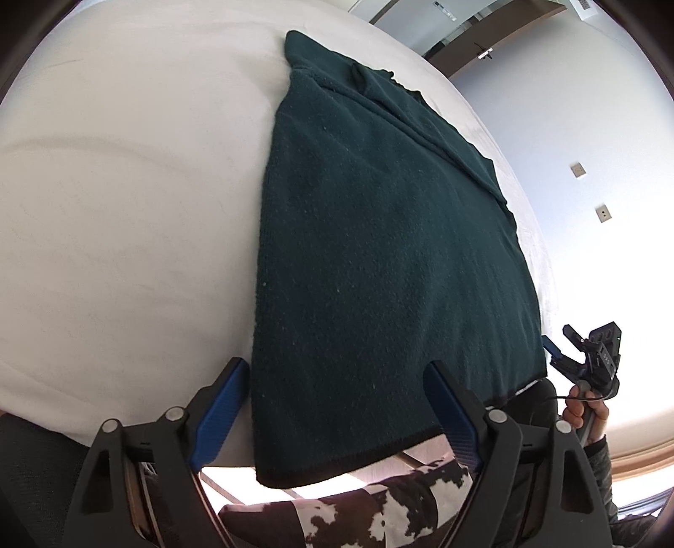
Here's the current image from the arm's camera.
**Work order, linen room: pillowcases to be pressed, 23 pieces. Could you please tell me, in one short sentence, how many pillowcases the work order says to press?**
The work order says to press 23 pieces.

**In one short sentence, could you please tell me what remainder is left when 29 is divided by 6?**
The remainder is 5.

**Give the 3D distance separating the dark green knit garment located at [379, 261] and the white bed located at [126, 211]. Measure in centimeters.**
15.2

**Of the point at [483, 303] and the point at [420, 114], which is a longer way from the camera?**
point at [420, 114]

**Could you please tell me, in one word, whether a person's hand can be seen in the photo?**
Yes

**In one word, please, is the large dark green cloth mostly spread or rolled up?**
Spread

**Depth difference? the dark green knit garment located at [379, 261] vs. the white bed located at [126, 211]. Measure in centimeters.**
7.2

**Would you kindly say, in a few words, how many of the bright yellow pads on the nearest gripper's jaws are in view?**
The pads are blue, not yellow.

